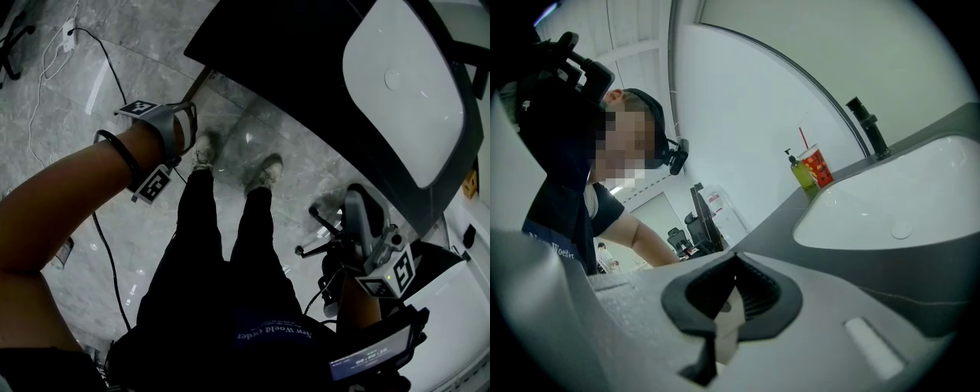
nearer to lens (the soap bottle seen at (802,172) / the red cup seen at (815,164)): The red cup.
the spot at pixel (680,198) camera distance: 3836 mm.
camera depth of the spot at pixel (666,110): 1469 mm.
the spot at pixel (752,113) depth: 615 mm.
